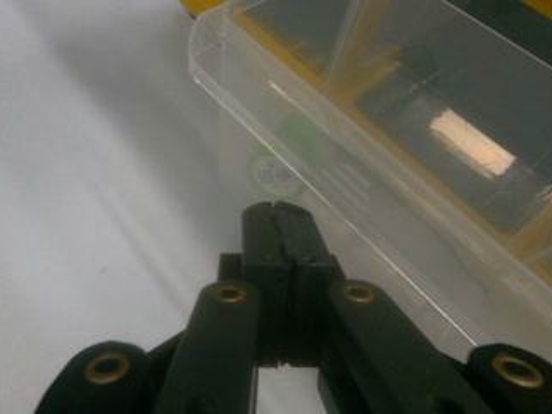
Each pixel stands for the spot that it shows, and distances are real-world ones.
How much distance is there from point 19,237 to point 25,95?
0.294 feet

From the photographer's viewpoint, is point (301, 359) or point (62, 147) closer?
point (301, 359)

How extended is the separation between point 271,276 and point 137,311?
101mm

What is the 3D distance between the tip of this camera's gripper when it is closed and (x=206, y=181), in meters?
0.088

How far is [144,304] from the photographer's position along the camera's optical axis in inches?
6.13

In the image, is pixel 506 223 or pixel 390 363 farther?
pixel 506 223

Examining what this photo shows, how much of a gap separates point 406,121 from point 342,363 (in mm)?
160

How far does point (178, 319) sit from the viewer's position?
6.12 inches

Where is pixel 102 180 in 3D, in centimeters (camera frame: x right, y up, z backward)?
(-8.7, 1.3, -18.1)

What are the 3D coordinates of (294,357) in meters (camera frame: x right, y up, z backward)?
(0.003, -0.030, -0.074)

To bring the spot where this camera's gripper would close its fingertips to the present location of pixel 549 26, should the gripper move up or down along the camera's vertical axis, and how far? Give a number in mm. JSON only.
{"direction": "up", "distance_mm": 62}

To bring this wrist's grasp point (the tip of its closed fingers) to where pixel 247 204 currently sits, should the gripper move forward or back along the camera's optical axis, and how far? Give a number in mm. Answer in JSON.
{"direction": "forward", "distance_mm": 65}

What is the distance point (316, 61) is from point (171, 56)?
9.4 cm

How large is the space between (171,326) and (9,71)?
178 mm

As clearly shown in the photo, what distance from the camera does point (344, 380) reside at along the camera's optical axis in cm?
6.4

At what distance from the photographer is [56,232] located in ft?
0.536

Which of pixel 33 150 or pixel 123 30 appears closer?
pixel 33 150

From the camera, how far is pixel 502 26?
0.428 ft

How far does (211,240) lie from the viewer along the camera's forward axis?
0.176 meters

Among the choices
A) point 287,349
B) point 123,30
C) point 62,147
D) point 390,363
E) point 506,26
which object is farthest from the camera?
point 123,30

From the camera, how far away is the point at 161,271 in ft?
0.538

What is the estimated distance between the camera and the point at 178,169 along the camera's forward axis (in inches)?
7.56

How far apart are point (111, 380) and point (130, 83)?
0.201 meters

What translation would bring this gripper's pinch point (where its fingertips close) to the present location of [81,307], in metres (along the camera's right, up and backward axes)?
(-0.079, -0.036, -0.037)

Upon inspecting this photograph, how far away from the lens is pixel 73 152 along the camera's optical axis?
18.6 centimetres

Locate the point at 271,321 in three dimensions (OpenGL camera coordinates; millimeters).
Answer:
(-1, -23, -75)

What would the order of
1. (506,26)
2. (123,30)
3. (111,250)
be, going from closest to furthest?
(506,26) < (111,250) < (123,30)
